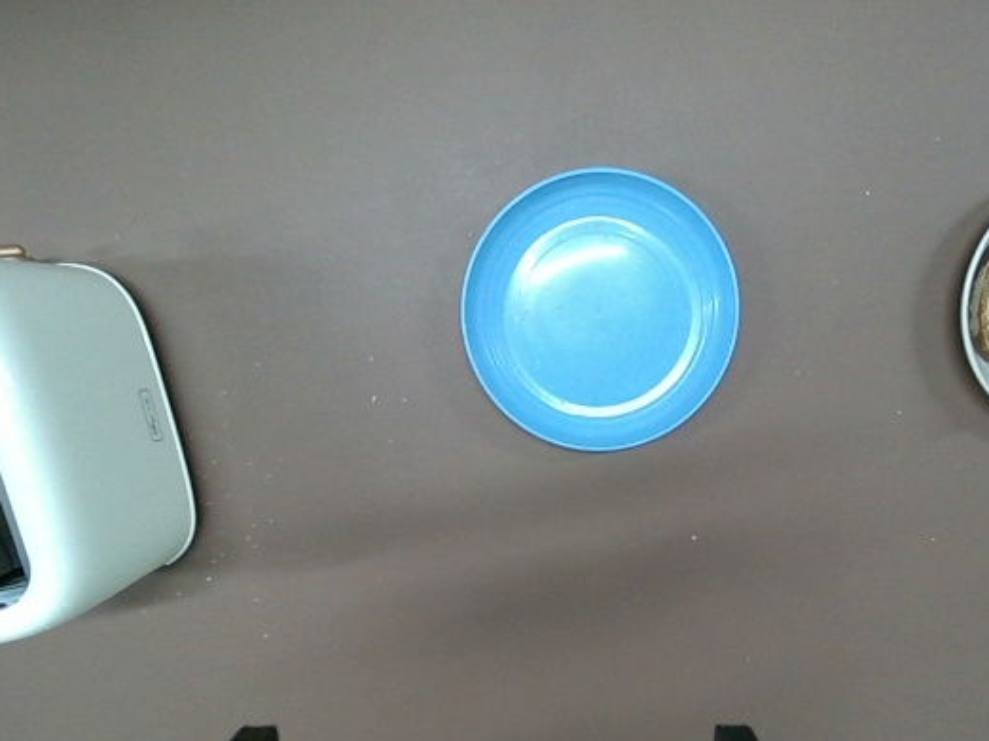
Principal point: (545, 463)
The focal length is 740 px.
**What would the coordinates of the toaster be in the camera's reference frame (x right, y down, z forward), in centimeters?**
(-27.7, 1.2, 41.6)

